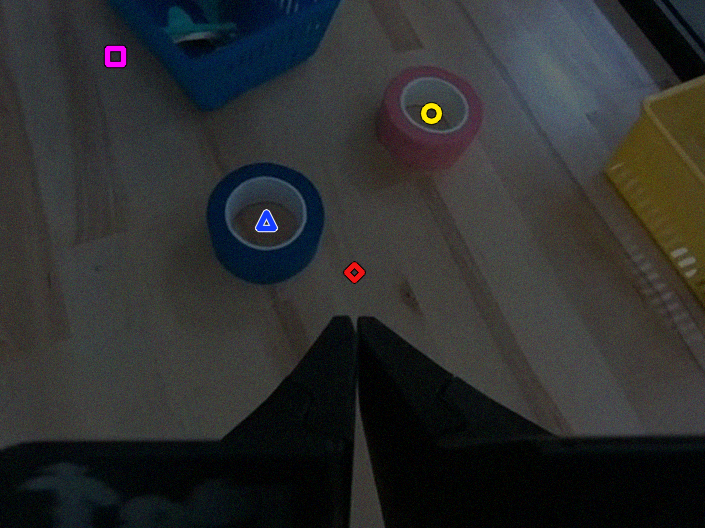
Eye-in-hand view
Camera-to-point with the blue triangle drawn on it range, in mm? Close to 268mm.
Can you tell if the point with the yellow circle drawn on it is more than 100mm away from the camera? Yes
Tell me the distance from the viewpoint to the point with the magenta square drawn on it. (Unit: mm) 290mm or so.
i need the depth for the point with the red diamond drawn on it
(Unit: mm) Estimated at 268mm.
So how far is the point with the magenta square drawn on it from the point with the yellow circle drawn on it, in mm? Just about 204mm.
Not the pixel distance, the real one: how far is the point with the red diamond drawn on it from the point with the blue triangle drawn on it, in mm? I'd say 57mm.
